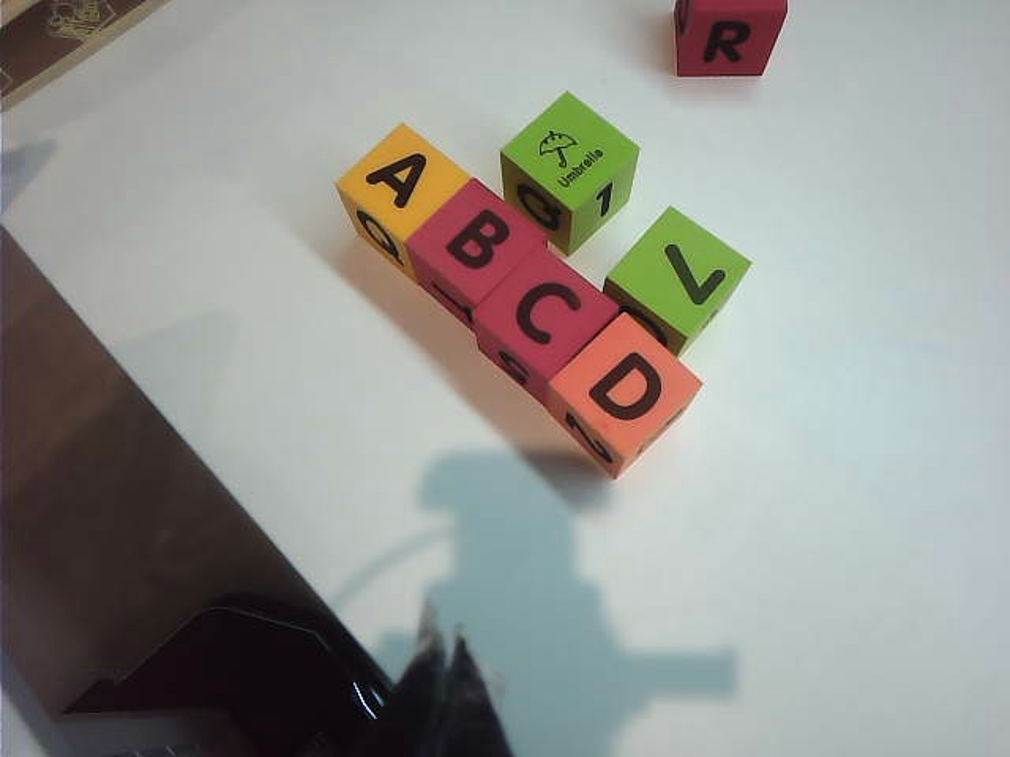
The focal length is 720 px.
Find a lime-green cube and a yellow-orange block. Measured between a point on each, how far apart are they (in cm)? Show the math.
Lime-green cube: at (570, 164), depth ≈ 36.4 cm
Yellow-orange block: at (404, 180), depth ≈ 36.4 cm
Difference across the image ≈ 8.4 cm
Depth difference = 36.4 - 36.4 = 0.0 cm
Total distance = √(difference across the image² + depth difference²) = √(8.4² + 0.0²) = 8.4 cm
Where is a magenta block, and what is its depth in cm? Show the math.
Location: (545, 311)
Opposite edges: (497, 286), (576, 351)
Span in the image = √((576 - 497)² + (351 - 286)²) = 102 px
Real span ≈ 5.0 cm
Depth = focal length · real span / span in the image = 720 · 5.0 / 102 = 35.3 cm
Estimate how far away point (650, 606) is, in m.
0.345
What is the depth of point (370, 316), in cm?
39.6
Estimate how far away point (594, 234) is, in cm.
40.7
